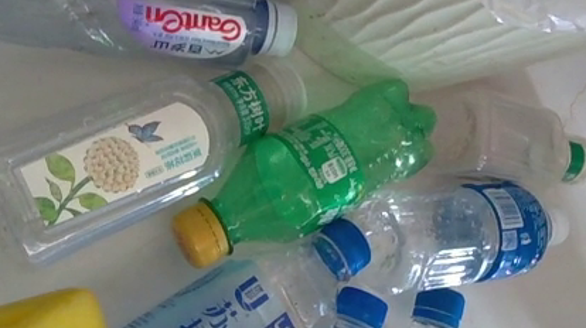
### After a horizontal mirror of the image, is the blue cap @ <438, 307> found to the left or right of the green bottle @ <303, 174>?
Left

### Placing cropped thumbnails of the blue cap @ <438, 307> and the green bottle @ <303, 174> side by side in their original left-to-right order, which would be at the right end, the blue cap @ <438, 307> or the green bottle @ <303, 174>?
The blue cap

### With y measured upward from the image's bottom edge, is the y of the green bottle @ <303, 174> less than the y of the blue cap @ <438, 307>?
No

